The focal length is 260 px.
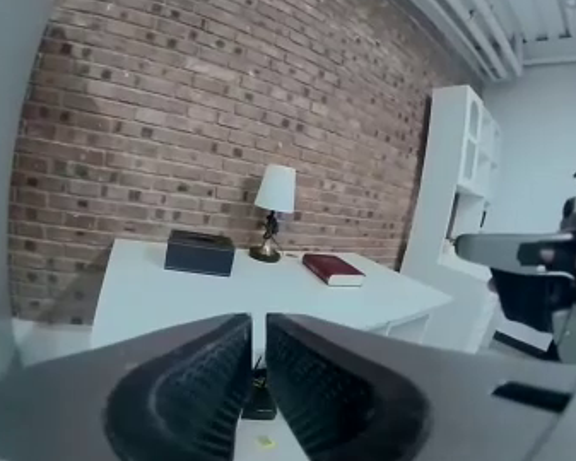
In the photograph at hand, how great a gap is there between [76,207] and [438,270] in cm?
187.5

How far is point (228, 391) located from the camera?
0.298 feet

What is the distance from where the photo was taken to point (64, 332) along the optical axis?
783 mm

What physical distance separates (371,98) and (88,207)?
1.451 m

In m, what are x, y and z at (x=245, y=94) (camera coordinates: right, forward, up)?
(-0.162, 0.917, 0.538)

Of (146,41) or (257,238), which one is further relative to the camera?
(257,238)

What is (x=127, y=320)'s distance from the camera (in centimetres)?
45.4

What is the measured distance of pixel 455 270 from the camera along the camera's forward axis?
1.449 metres

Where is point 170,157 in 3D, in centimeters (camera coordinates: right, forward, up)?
(-42.5, 83.9, 25.5)

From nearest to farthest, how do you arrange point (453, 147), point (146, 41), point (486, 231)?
point (146, 41), point (453, 147), point (486, 231)

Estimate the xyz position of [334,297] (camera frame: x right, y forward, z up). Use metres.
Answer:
(0.147, 0.828, -0.215)

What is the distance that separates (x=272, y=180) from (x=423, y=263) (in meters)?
1.223

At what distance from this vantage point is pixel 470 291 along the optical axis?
4.476 ft

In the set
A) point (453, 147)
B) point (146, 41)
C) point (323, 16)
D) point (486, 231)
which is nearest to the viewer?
point (146, 41)

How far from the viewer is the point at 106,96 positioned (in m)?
0.655

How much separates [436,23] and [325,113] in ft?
4.801

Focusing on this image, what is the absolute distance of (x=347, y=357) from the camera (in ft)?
0.239

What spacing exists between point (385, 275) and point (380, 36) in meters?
1.318

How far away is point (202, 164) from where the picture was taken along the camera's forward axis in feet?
2.992

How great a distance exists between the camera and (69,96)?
587 millimetres

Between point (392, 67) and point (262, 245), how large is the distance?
1299mm

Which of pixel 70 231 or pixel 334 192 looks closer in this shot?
pixel 70 231

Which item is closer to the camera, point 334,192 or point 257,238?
point 257,238
